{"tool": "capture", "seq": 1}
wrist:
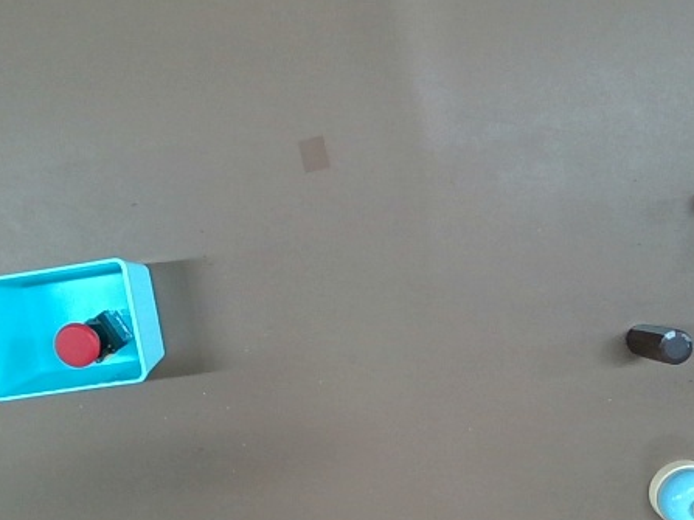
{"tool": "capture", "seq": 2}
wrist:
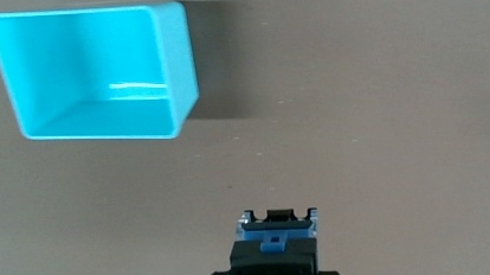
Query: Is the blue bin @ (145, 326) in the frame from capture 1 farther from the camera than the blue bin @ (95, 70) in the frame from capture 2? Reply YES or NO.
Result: YES
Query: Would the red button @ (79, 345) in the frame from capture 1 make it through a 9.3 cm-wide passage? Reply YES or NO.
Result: YES
